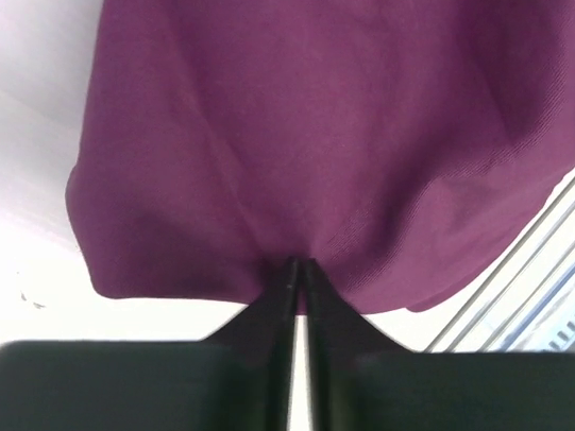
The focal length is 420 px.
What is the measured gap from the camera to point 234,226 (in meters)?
0.141

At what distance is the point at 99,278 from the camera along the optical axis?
13.0cm

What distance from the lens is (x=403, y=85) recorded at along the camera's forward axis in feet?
0.488

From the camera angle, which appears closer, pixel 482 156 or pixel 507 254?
pixel 482 156

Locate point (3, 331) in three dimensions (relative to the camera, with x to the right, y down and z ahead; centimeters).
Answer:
(-14.0, 5.7, 20.8)

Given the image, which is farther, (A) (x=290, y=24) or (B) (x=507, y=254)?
(B) (x=507, y=254)

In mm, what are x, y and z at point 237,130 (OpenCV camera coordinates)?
(-17, -29, 139)

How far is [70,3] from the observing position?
6.52 inches

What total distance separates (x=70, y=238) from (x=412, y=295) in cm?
15.9

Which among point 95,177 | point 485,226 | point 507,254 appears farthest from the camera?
point 507,254

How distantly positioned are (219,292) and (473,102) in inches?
4.34

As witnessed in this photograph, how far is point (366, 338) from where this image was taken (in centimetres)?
8.1

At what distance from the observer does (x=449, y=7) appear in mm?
146

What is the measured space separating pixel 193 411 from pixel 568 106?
15.2 centimetres

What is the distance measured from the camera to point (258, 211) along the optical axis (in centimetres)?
14.2

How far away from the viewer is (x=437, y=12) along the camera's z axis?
5.78 inches

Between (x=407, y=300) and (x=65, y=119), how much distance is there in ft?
0.535

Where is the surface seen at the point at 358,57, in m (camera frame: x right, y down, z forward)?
(0.025, -0.056, 0.146)

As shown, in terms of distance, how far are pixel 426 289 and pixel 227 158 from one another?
0.095 metres

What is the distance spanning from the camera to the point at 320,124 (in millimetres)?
142

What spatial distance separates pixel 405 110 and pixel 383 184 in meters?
0.028

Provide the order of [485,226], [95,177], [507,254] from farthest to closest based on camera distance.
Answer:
1. [507,254]
2. [485,226]
3. [95,177]
